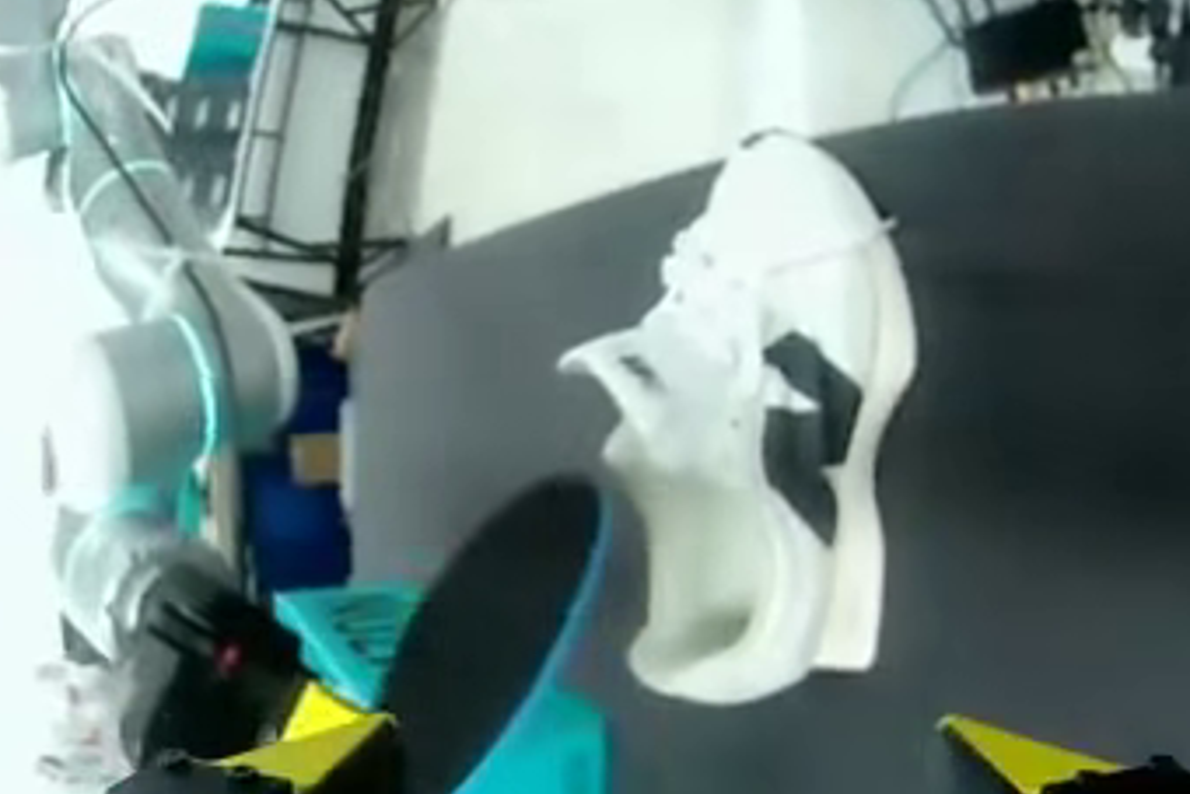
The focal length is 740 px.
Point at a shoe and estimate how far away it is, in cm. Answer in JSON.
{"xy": [757, 383], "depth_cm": 32.1}
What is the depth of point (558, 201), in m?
1.917
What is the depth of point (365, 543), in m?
0.927
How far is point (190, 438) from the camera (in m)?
0.372
